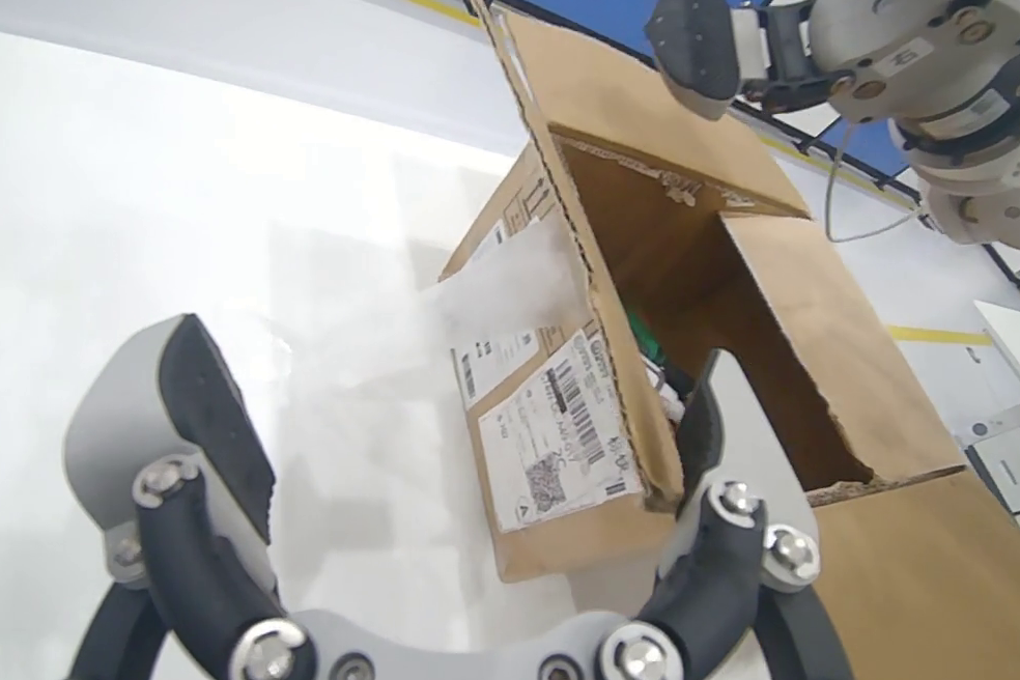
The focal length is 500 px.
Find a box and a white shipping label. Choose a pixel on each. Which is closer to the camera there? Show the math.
Box: pixel (681, 217), depth ≈ 39.8 cm
White shipping label: pixel (557, 453), depth ≈ 25.2 cm
Depths: 25.2 < 39.8
Closer: white shipping label
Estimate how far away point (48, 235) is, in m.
0.294
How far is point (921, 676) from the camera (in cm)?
17.3
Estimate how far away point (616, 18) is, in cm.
254.0
